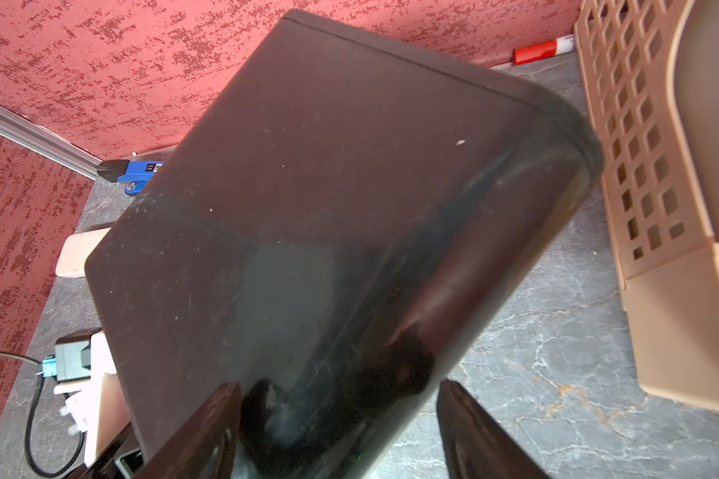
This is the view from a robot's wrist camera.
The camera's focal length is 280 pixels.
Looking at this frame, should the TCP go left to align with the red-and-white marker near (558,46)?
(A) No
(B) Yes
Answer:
A
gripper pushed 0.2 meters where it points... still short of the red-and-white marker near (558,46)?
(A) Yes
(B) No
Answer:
A
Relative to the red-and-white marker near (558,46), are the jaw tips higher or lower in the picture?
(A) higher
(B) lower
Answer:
B
